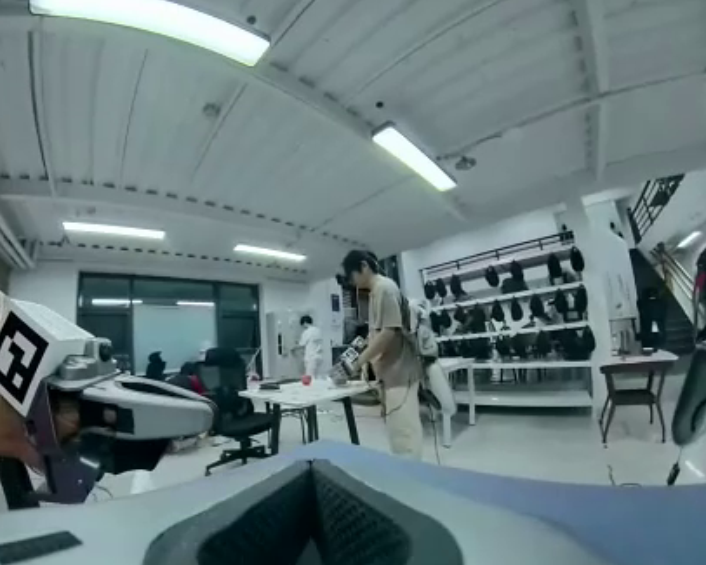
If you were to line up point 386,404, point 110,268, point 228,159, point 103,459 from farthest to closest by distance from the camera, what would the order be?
1. point 110,268
2. point 228,159
3. point 386,404
4. point 103,459

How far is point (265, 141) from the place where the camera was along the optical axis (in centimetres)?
234.5

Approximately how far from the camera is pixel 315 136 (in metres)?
2.411

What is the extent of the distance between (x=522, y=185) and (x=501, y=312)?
1.866 m

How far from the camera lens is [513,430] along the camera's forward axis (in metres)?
2.299

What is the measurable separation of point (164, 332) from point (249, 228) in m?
2.698

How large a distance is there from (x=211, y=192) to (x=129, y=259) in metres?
2.522

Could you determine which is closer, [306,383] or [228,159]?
[306,383]

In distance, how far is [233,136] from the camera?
218.1 cm

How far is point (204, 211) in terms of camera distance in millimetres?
3045

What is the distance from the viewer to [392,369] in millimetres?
1535

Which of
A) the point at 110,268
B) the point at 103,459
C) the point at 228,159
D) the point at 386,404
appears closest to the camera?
the point at 103,459

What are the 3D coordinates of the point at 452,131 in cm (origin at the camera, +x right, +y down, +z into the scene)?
(101.8, -153.0, 251.0)

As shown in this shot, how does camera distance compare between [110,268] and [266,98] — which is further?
[110,268]

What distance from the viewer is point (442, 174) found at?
8.344 feet

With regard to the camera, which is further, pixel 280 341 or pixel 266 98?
pixel 280 341

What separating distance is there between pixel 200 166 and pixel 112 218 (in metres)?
1.697

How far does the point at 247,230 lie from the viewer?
357.1cm

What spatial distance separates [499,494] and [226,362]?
96.99 inches

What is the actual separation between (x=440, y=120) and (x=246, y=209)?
100.61 inches

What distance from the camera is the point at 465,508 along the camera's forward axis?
0.824 ft

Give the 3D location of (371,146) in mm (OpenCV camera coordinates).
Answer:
(185, -1234, 2341)

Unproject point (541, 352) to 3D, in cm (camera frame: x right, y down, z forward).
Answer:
(224.7, 72.5, 274.3)
